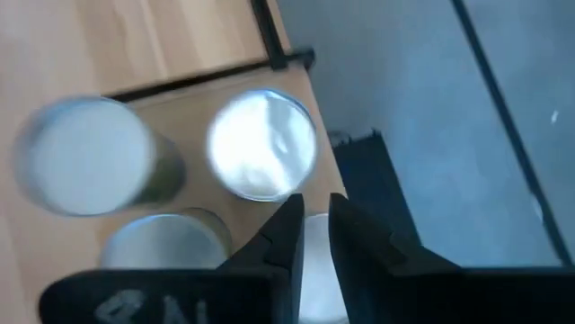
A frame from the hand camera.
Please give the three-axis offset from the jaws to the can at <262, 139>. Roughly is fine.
3 centimetres left; 1 centimetre up; 8 centimetres forward

